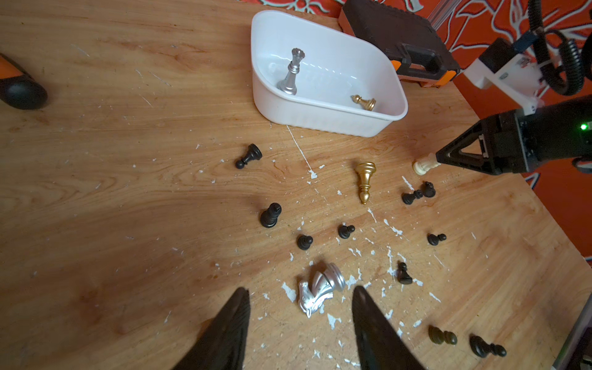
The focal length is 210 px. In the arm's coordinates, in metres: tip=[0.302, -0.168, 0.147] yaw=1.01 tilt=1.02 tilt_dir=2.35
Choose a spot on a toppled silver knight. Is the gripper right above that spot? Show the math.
Toppled silver knight: at (319, 289)
Spot straight below the gripper: (253, 300)
Gap right in the picture: about 0.065 m
Gap up in the picture: about 0.009 m
Picture right, in the arm's axes = (cos(yaw), sin(yaw)) = (cos(1.01), sin(1.01)) = (0.532, 0.847)
Picture up, in the arm's axes = (-sin(yaw), cos(yaw)) = (-0.847, 0.532)
Move = gap right * picture right + gap up * picture up = 0.065 * (0.532, 0.847) + 0.009 * (-0.847, 0.532) = (0.027, 0.060) m
New position = tip + move = (0.302, -0.168) + (0.027, 0.060) = (0.329, -0.108) m
Distance to move = sqrt(0.027^2 + 0.060^2) = 0.066 m
Lined up (within 0.02 m)? 0.066 >= 0.02, so no
